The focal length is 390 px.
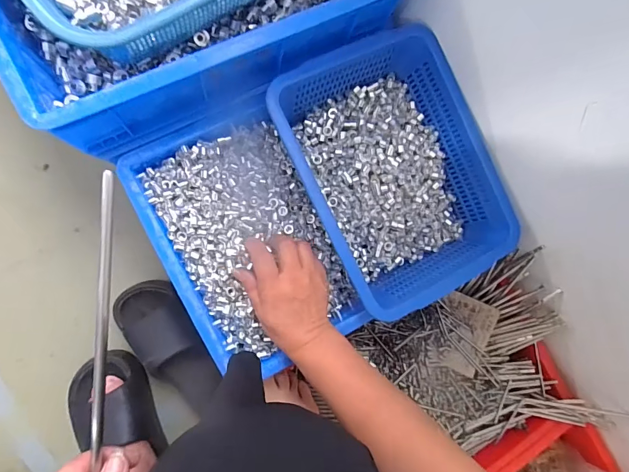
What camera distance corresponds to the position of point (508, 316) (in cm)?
56.0

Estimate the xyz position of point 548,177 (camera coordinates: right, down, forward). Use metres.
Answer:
(0.301, -0.075, 0.504)

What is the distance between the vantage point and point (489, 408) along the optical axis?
57.8cm

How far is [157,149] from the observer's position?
1.499 feet

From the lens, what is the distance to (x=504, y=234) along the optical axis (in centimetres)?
49.9

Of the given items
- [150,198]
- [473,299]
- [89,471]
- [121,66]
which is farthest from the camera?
[473,299]

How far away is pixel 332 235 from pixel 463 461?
250 mm

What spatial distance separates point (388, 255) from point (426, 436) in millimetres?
240

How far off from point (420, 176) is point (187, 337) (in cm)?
39.7

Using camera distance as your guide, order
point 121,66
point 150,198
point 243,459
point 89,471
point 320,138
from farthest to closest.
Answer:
1. point 320,138
2. point 150,198
3. point 121,66
4. point 89,471
5. point 243,459

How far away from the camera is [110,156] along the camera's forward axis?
0.447 metres

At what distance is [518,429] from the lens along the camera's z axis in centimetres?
59.4

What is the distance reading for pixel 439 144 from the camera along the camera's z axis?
53.0 centimetres

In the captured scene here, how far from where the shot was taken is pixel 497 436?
590 mm

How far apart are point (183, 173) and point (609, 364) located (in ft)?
1.942

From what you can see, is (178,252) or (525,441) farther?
(525,441)

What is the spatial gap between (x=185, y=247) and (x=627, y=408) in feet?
2.026

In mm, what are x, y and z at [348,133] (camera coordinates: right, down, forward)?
(43, -133, 507)

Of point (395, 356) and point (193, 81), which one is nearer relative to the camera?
point (193, 81)

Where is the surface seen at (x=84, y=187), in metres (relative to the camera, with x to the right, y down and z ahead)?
(-0.380, -0.081, 0.637)

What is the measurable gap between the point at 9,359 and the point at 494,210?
754mm

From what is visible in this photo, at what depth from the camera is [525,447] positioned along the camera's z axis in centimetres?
58.9

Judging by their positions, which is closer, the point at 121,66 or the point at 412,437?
the point at 412,437
